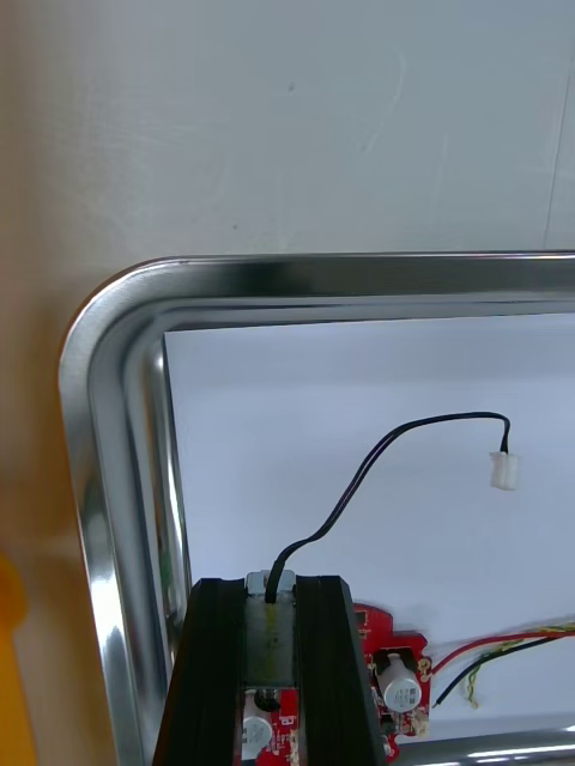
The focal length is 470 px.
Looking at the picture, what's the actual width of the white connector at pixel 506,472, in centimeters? It's about 1.0 centimeters across.
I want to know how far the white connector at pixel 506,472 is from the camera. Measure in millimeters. Roughly 188 millimeters from the viewpoint.
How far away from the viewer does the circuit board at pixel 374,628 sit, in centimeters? That's 20.2 centimeters.
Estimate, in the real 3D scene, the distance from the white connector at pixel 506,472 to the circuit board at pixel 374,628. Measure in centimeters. Around 8.8 centimeters.
